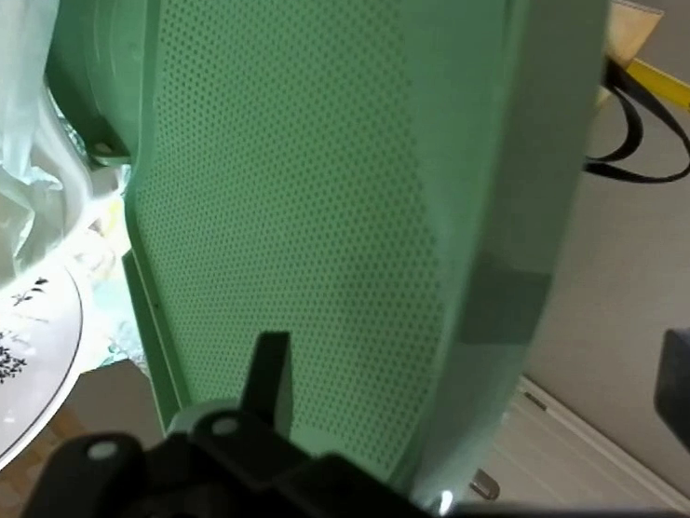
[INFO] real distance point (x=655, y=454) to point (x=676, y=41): 1.65 metres
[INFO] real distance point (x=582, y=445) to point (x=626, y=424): 0.24 metres
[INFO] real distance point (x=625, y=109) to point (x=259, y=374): 1.11 metres
